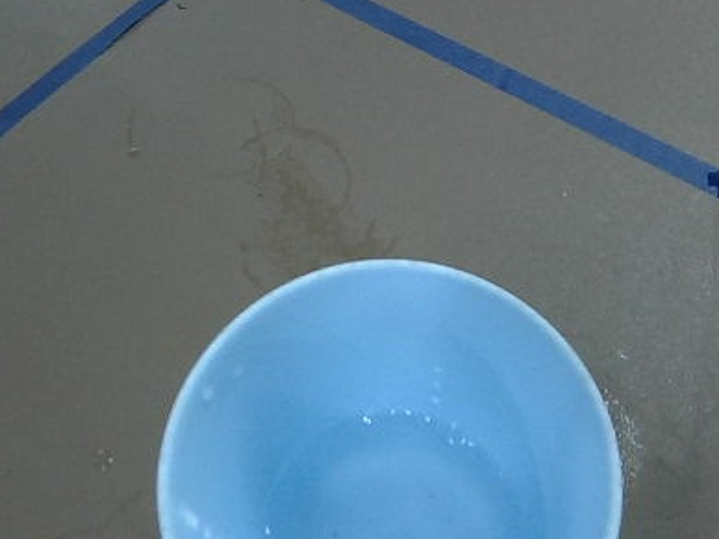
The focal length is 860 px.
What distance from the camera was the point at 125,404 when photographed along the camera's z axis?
0.242 metres

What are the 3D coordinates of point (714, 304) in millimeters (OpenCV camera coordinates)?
(100, 10, 247)

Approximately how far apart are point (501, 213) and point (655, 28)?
0.096m

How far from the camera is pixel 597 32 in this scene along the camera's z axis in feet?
0.987

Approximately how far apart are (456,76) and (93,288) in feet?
0.461

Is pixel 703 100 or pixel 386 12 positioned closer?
pixel 703 100

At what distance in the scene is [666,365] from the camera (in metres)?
0.238

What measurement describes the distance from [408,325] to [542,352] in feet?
0.096

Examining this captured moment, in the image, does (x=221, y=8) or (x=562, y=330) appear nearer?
(x=562, y=330)

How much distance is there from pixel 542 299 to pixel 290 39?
0.442 ft

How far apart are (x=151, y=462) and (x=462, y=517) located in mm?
85

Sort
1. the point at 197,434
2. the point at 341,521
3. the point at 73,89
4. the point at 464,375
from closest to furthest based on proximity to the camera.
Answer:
1. the point at 197,434
2. the point at 464,375
3. the point at 341,521
4. the point at 73,89

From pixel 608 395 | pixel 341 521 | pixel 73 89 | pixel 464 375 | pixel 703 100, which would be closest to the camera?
pixel 464 375

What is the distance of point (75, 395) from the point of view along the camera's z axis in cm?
24.4

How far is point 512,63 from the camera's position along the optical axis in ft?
0.972

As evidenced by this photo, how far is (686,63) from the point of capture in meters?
0.291

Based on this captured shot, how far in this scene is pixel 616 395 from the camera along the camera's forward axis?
0.771 ft

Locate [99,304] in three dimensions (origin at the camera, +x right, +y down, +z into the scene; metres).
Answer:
(-0.079, 0.011, 0.258)

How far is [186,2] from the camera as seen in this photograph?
323 mm

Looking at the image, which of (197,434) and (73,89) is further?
(73,89)

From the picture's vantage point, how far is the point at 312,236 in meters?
0.266

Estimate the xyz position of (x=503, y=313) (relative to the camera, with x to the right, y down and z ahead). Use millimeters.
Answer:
(27, 8, 161)

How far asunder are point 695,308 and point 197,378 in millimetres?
155
